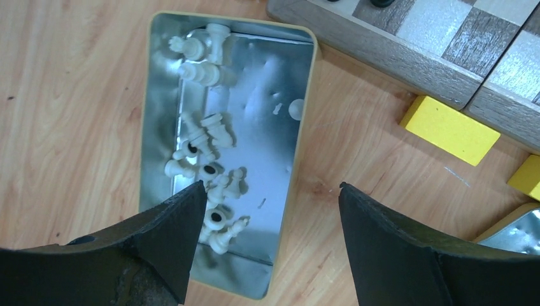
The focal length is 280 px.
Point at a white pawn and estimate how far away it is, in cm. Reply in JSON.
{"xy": [231, 191], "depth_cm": 22.8}
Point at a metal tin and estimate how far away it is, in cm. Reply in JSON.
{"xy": [270, 49], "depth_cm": 20.7}
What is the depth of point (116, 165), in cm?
27.1
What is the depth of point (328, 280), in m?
0.24
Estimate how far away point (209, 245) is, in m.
0.24
